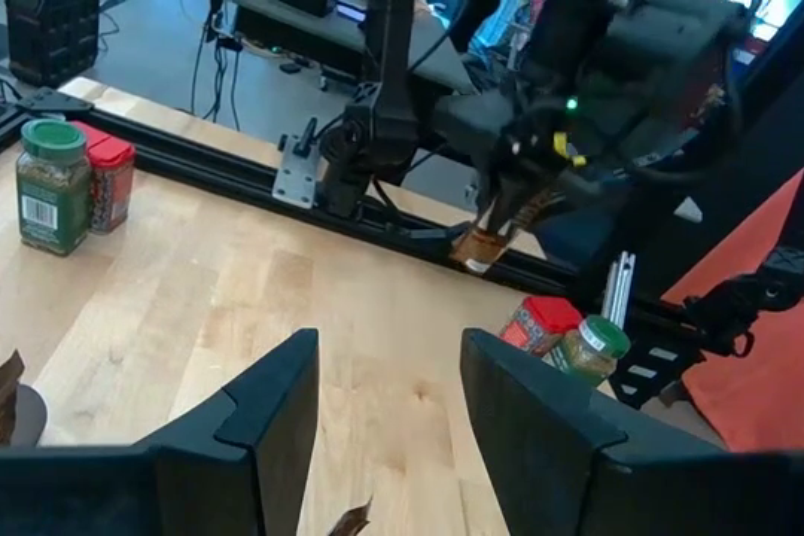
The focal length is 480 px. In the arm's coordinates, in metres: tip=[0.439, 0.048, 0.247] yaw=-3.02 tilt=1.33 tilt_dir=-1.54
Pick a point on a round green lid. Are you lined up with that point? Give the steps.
Round green lid: at (52, 139)
Spot straight below the gripper: below the picture
Gap right in the picture: about -0.205 m
Gap up in the picture: about 0.281 m
Picture right, in the arm's axes = (cos(yaw), sin(yaw)) = (cos(-3.02), sin(-3.02)) = (-0.993, -0.121)
Picture up, in the arm's axes = (-sin(yaw), cos(yaw)) = (0.121, -0.993)
Move = gap right * picture right + gap up * picture up = -0.205 * (-0.993, -0.121) + 0.281 * (0.121, -0.993) = (0.238, -0.254) m
New position = tip + move = (0.439, 0.048) + (0.238, -0.254) = (0.677, -0.206) m
Length of the move = sqrt(0.238^2 + (-0.254)^2) = 0.348 m
Lined up (within 0.02 m)? 0.348 >= 0.02, so no
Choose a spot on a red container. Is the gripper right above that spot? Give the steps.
Red container: at (109, 149)
Spot straight below the gripper: below the picture
Gap right in the picture: about -0.181 m
Gap up in the picture: about 0.331 m
Picture right, in the arm's axes = (cos(yaw), sin(yaw)) = (cos(-3.02), sin(-3.02)) = (-0.993, -0.121)
Picture up, in the arm's axes = (-sin(yaw), cos(yaw)) = (0.121, -0.993)
Move = gap right * picture right + gap up * picture up = -0.181 * (-0.993, -0.121) + 0.331 * (0.121, -0.993) = (0.220, -0.307) m
New position = tip + move = (0.439, 0.048) + (0.220, -0.307) = (0.659, -0.259) m
Length of the move = sqrt(0.220^2 + (-0.307)^2) = 0.378 m
Lined up (within 0.02 m)? 0.378 >= 0.02, so no
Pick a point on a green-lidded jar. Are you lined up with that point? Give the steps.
Green-lidded jar: at (52, 168)
Spot straight below the gripper: below the picture
Gap right in the picture: about -0.201 m
Gap up in the picture: about 0.271 m
Picture right, in the arm's axes = (cos(yaw), sin(yaw)) = (cos(-3.02), sin(-3.02)) = (-0.993, -0.121)
Picture up, in the arm's axes = (-sin(yaw), cos(yaw)) = (0.121, -0.993)
Move = gap right * picture right + gap up * picture up = -0.201 * (-0.993, -0.121) + 0.271 * (0.121, -0.993) = (0.232, -0.245) m
New position = tip + move = (0.439, 0.048) + (0.232, -0.245) = (0.671, -0.197) m
Length of the move = sqrt(0.232^2 + (-0.245)^2) = 0.337 m
Lined up (within 0.02 m)? 0.337 >= 0.02, so no
